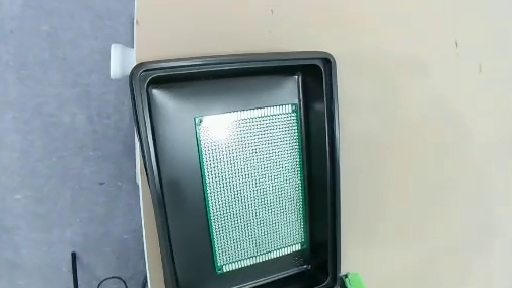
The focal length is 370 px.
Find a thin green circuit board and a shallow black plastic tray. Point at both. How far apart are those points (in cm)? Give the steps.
Thin green circuit board: pixel (247, 148), depth: about 26.3 cm
Shallow black plastic tray: pixel (173, 92), depth: about 23.3 cm
Difference across the image: about 6.0 cm
Depth difference = 26.3 - 23.3 = 3.0 cm
Distance = sqrt(difference across the image^2 + depth difference^2) = sqrt(6.0^2 + 3.0^2) = 6.7 cm
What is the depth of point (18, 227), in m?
1.000
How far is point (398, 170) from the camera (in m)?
0.329
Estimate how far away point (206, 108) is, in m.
0.244
